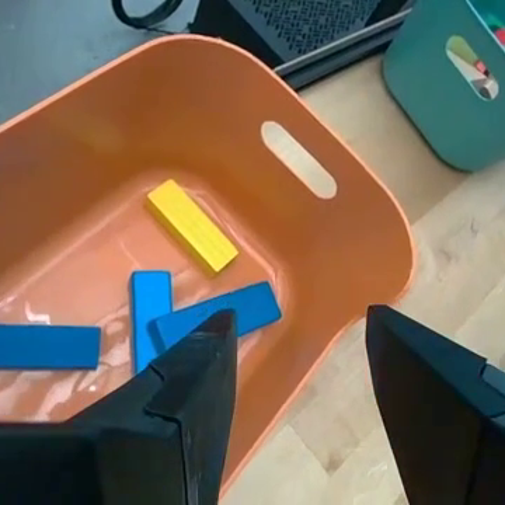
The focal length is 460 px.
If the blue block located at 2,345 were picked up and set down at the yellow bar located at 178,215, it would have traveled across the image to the right.
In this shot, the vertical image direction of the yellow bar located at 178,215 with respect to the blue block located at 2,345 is up.
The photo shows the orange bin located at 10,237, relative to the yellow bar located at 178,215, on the left.
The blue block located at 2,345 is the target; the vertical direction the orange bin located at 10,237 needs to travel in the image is down.
